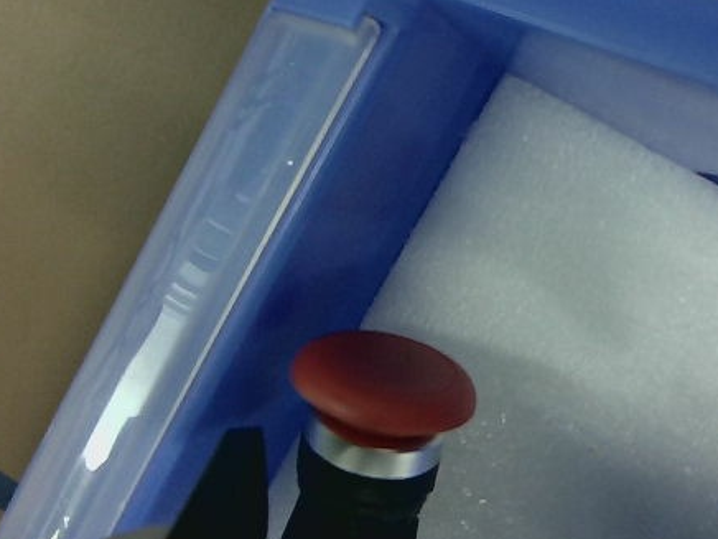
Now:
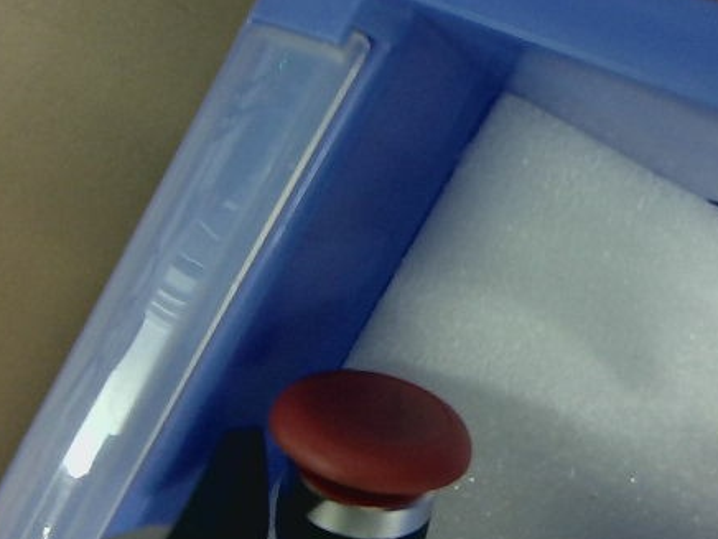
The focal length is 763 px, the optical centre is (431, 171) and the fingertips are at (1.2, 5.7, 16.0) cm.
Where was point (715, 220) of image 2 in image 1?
[703, 190]
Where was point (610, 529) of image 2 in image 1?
[607, 479]
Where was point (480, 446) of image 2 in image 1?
[485, 401]
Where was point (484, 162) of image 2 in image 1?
[488, 139]
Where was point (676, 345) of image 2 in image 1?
[667, 308]
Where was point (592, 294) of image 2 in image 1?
[588, 261]
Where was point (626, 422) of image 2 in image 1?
[621, 380]
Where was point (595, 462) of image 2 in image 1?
[592, 417]
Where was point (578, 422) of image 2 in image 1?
[576, 380]
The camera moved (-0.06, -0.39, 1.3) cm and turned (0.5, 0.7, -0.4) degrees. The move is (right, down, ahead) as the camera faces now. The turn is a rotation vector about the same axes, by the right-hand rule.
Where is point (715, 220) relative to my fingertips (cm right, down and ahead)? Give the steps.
In image 1: (703, 190)
Lens distortion: small
With the camera's turn undone = (703, 190) rotated by (-0.5, -0.7, 0.4) degrees = (692, 198)
Parallax in x = 692 - 715 = -23 px
Pixels from centre = 692 - 431 = 261 px
Depth = (focal length * move right - pixels from centre * move ahead) / parallax = (763 * (-0.06) - 261 * 1.3) / (-23) = (-45.78 - 339.3) / (-23) = -385.08 / (-23) = 16.7 cm
Right of the camera = (x - centre x) * depth / focal length = (715 - 431) * 16.7 / 763 = 6.2 cm
Down from the camera = (y - centre y) * depth / focal length = (220 - 171) * 16.7 / 763 = 1.1 cm
Offset = (right, down, depth) - fingertips = (6.2, 1.1, 16.7) - (1.2, 5.7, 16.0) = (5.0, -4.6, 0.7) cm
Would the fingertips close on that exact spot? no
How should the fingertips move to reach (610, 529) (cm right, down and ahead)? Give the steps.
In image 1: (607, 479)
Lens distortion: small
With the camera's turn undone = (607, 479) rotated by (-0.5, -0.7, 0.4) degrees = (596, 487)
Parallax in y = 487 - 529 = -42 px
Pixels from centre = 487 - 171 = 316 px
Depth = (focal length * move down - pixels from centre * move ahead) / parallax = (763 * (-0.39) - 316 * 1.3) / (-42) = (-297.57 - 410.8) / (-42) = -708.37 / (-42) = 16.9 cm
Right of the camera = (x - centre x) * depth / focal length = (610 - 431) * 16.9 / 763 = 4.0 cm
Down from the camera = (y - centre y) * depth / focal length = (529 - 171) * 16.9 / 763 = 7.9 cm
Offset = (right, down, depth) - fingertips = (4.0, 7.9, 16.9) - (1.2, 5.7, 16.0) = (2.8, 2.2, 0.9) cm
Would the fingertips close on that exact spot? no
